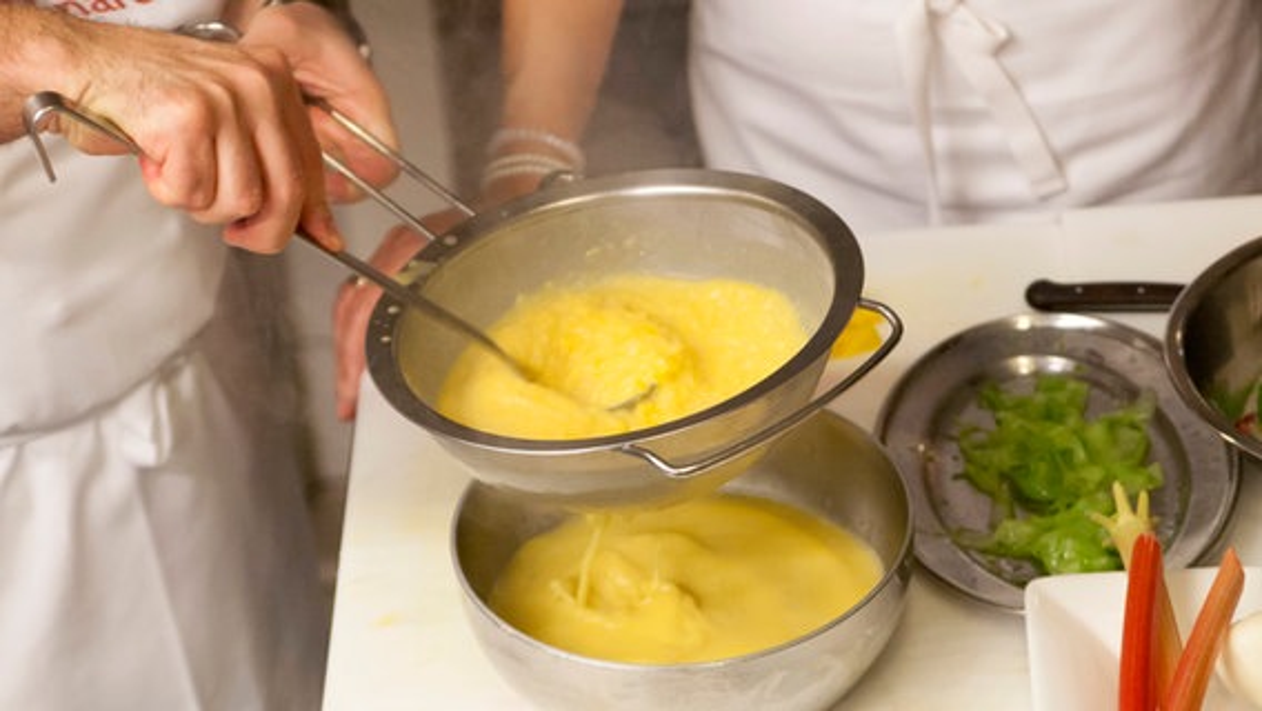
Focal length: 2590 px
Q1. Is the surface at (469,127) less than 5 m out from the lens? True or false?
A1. True.

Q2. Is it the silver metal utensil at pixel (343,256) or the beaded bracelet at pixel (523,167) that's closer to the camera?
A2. The silver metal utensil.

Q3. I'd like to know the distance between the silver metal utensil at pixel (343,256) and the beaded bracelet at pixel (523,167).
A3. Around 0.36 m.

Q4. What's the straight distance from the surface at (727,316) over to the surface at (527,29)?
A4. Around 0.37 m.

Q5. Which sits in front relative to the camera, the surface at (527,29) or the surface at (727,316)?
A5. The surface at (727,316).

